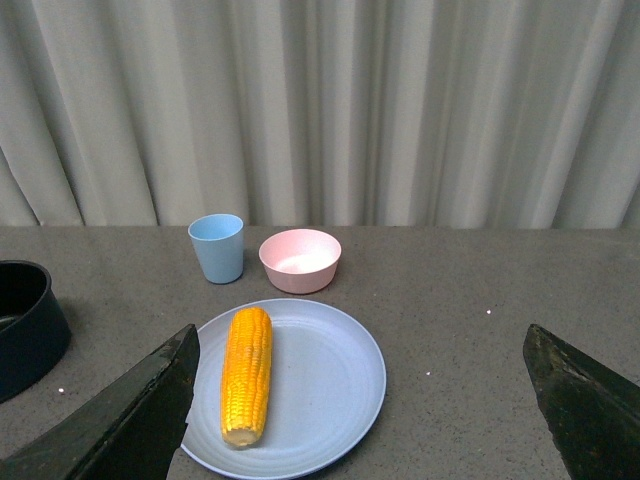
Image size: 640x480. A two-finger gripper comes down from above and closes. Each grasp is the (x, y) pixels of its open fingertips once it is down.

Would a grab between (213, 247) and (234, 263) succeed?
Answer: Yes

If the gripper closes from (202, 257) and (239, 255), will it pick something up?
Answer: No

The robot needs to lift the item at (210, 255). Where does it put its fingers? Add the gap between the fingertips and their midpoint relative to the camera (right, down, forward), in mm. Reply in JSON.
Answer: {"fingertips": [[191, 261], [253, 246]], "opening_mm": 89, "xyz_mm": [-137, 13, 563]}

